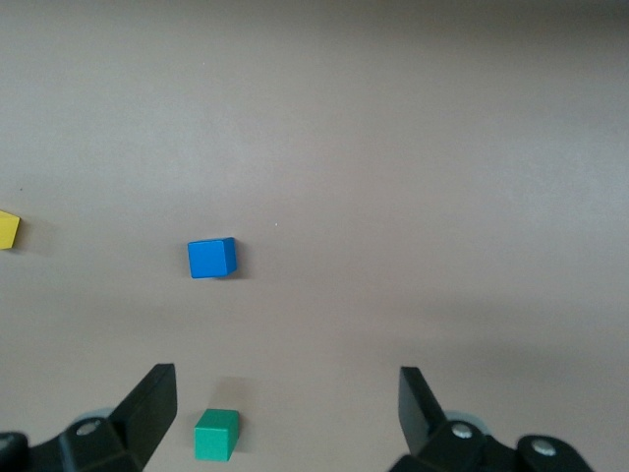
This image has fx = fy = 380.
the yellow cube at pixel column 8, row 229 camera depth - 55.4 cm.
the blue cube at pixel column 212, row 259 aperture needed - 6.6 cm.
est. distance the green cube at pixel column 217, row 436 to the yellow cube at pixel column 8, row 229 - 42.8 cm.
